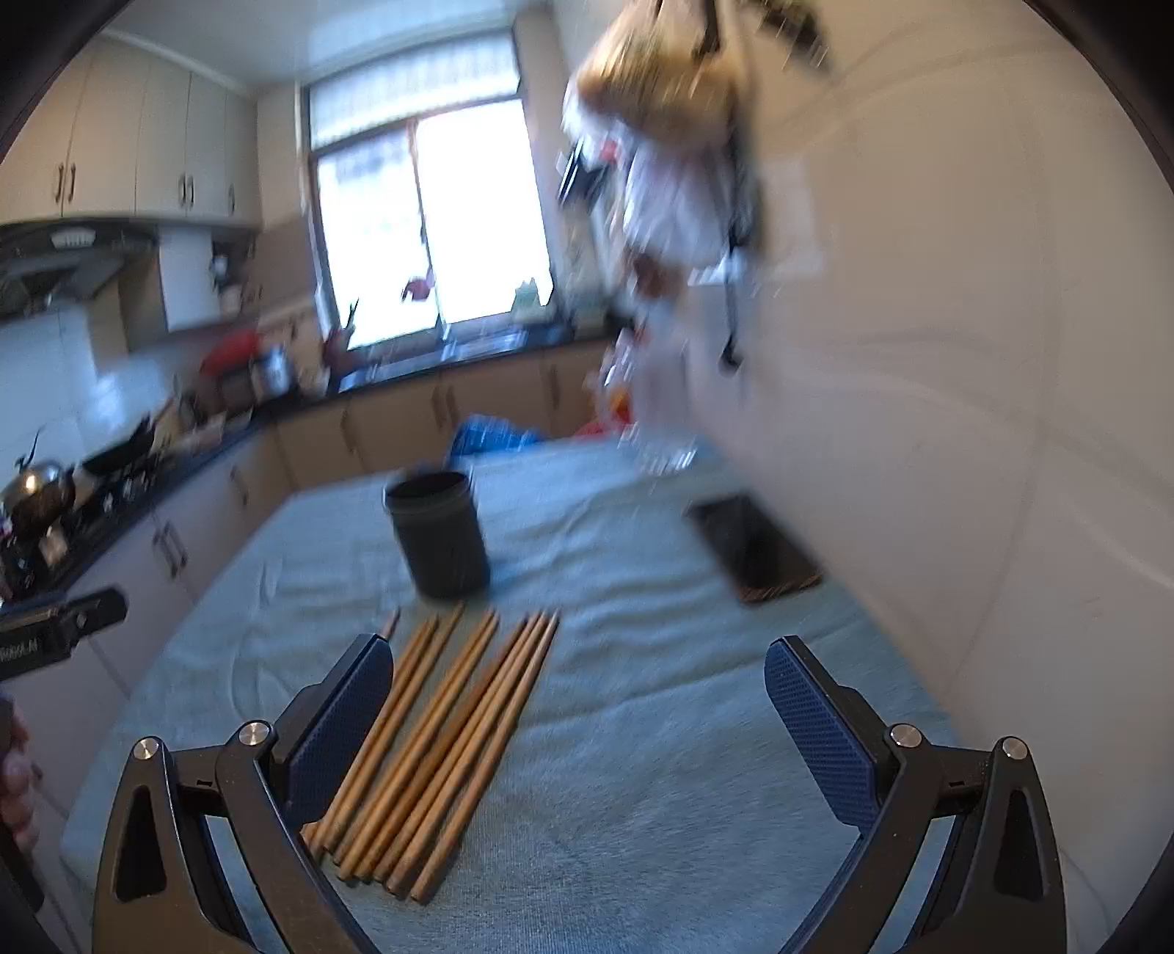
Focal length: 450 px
If you traced a finger across the picture starting from its left side, would it hit the dark cup after the dark flat phone?
No.
If a spotlight sweeping sideways lit the dark flat phone first and then the dark cup, which way was it moving, left or right?
Left.
